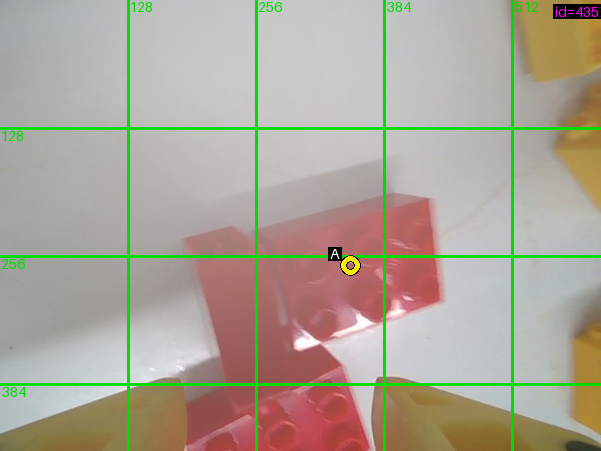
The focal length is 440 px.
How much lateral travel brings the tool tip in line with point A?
Right: 0.019 meters.
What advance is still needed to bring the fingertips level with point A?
About 0.034 meters.
